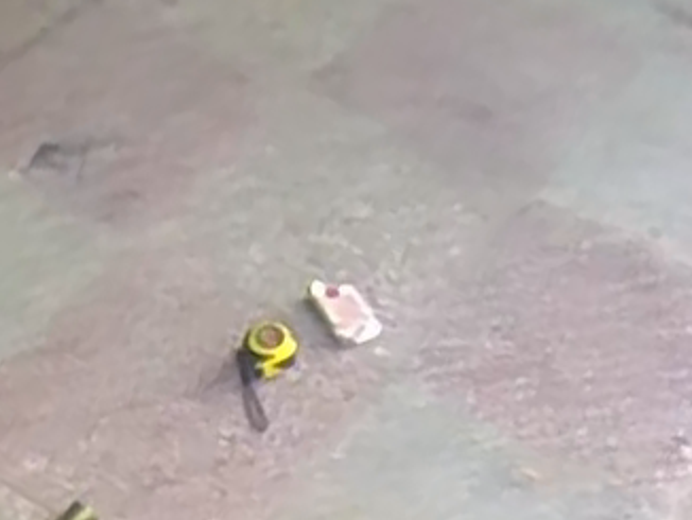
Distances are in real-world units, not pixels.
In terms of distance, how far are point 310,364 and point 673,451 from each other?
453mm

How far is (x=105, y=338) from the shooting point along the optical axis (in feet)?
5.750

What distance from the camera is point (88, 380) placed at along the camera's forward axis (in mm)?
1709

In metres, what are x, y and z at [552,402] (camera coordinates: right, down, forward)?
(0.252, 0.173, 1.680)

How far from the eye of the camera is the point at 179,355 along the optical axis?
1.734m

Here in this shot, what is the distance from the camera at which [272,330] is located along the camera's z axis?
1.735 m

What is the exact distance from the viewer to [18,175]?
192.5 cm

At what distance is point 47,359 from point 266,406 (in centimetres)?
28.4

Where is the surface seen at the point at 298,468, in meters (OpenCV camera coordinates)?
(-0.056, 0.244, 1.618)

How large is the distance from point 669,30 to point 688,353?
0.627 metres

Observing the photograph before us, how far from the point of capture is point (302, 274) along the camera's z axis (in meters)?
1.820

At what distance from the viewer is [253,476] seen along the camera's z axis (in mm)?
1608

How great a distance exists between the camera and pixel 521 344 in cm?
174.1

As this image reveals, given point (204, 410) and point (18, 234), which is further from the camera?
point (18, 234)

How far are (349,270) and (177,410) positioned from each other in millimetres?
303

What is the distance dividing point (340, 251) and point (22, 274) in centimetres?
41.9

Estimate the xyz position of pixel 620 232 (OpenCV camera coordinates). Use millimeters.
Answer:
(373, -37, 1883)

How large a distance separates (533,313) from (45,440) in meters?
0.632

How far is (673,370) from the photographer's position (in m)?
1.718
